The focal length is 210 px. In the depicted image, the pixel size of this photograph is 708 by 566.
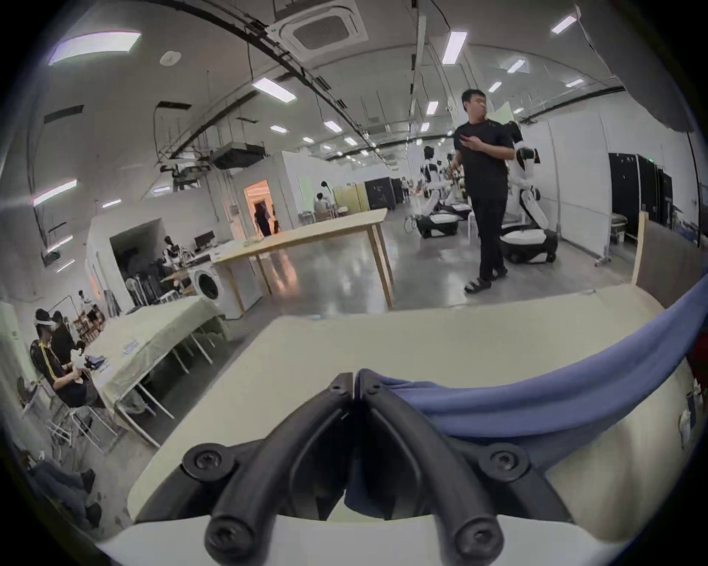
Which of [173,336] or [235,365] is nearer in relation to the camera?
[235,365]

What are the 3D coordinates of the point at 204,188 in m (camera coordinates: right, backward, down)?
(-5.263, -5.654, -3.367)

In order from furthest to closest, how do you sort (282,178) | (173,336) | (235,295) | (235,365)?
1. (282,178)
2. (235,295)
3. (173,336)
4. (235,365)

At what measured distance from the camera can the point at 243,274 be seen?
230.1 cm

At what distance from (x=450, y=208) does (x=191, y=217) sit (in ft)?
24.266

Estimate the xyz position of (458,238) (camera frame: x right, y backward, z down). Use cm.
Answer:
(167.8, -308.0, -73.7)

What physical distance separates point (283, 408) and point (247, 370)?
0.277m

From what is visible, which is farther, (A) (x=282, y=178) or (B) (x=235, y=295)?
(A) (x=282, y=178)

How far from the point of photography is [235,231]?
254.33 inches

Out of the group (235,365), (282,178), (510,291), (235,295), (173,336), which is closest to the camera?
(235,365)

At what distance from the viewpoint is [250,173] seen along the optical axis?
602.3 cm

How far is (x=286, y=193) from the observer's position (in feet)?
19.986

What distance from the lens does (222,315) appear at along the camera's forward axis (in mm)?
1583

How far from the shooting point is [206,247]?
563.0 cm

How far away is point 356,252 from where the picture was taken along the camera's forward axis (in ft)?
12.146

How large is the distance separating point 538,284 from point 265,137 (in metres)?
8.220

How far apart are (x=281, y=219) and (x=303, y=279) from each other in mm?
4511

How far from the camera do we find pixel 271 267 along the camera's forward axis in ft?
13.769

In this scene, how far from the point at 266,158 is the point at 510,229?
694.2cm

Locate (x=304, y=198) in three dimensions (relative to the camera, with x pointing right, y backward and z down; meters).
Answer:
(-1.659, -6.497, -2.844)

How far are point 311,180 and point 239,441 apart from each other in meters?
7.501

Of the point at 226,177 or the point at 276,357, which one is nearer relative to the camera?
the point at 276,357

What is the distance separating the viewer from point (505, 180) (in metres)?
1.204
